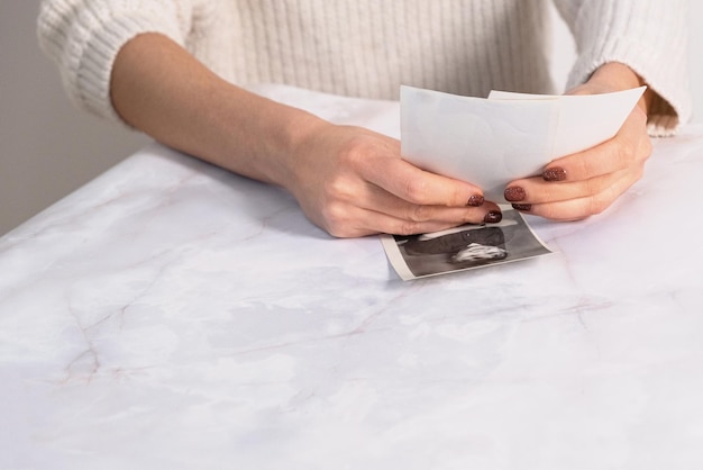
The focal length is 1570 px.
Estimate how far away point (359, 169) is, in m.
0.897
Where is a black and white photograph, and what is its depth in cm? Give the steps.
Location: (463, 246)
Edge pixels: (389, 258), (537, 237)
Apparent size = sqrt((537 - 389)**2 + (258 - 237)**2) = 149 px
Physical size ~ 8.3 cm
Distance = focal length * physical size / apparent size = 1570 * 8.3 / 149 = 87.5 cm
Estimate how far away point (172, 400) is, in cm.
75.1
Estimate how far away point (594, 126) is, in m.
0.866
